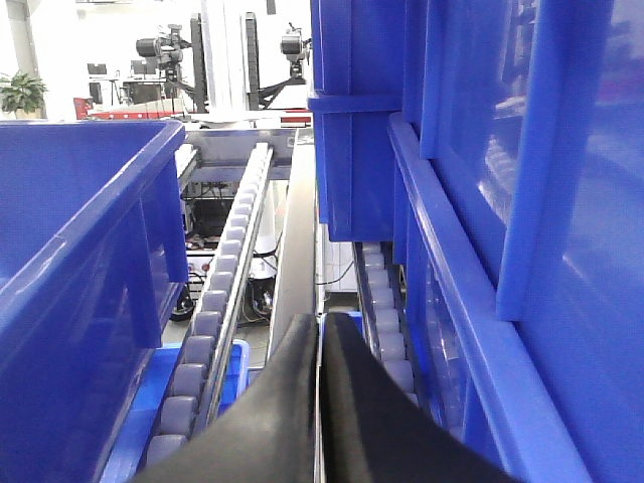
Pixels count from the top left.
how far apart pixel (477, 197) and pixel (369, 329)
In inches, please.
9.9 in

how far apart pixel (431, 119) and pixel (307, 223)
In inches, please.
11.5 in

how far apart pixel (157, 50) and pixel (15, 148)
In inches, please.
70.6 in

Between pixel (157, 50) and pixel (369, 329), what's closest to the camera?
Pixel (369, 329)

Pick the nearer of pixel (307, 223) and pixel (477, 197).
Pixel (477, 197)

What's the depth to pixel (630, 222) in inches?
4.7 in

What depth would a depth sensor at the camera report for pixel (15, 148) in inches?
18.5 in

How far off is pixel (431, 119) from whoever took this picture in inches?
13.7 in

